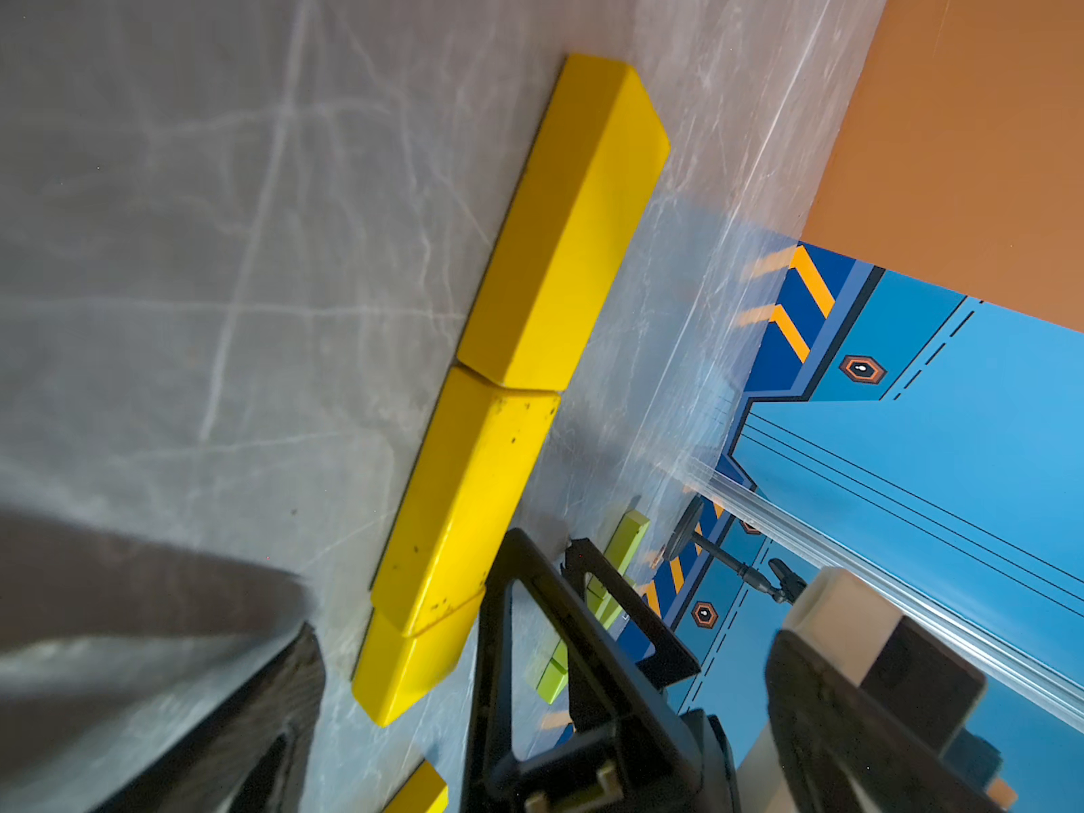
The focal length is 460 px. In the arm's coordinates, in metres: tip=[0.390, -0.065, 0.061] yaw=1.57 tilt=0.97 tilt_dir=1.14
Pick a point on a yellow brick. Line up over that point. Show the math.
Yellow brick: at (489, 427)
Going straight down, the gripper lands at: (447, 567)
Offset right in the image: about 0.019 m
Offset up in the image: about 0.031 m
Image right, in the arm's axes = (cos(yaw), sin(yaw)) = (cos(1.57), sin(1.57)) = (0.001, 1.000)
Image up, in the arm's axes = (-sin(yaw), cos(yaw)) = (-1.000, 0.001)
Move = offset right * image right + offset up * image up = 0.019 * (0.001, 1.000) + 0.031 * (-1.000, 0.001) = (-0.031, 0.019) m
Goal = tip + move = (0.390, -0.065) + (-0.031, 0.019) = (0.359, -0.046) m
Length of the move = sqrt((-0.031)^2 + 0.019^2) = 0.036 m
Lined up to begin with (within 0.02 m)? 0.036 >= 0.02, so no
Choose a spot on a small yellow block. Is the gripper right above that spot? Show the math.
Small yellow block: at (403, 664)
Going straight down, the gripper lands at: (447, 567)
Offset right in the image: about -0.019 m
Offset up in the image: about -0.019 m
Image right, in the arm's axes = (cos(yaw), sin(yaw)) = (cos(1.57), sin(1.57)) = (0.001, 1.000)
Image up, in the arm's axes = (-sin(yaw), cos(yaw)) = (-1.000, 0.001)
Move = offset right * image right + offset up * image up = -0.019 * (0.001, 1.000) + (-0.019) * (-1.000, 0.001) = (0.019, -0.019) m
Goal = tip + move = (0.390, -0.065) + (0.019, -0.019) = (0.409, -0.084) m
Length of the move = sqrt(0.019^2 + (-0.019)^2) = 0.027 m
Lined up (within 0.02 m)? 0.027 >= 0.02, so no
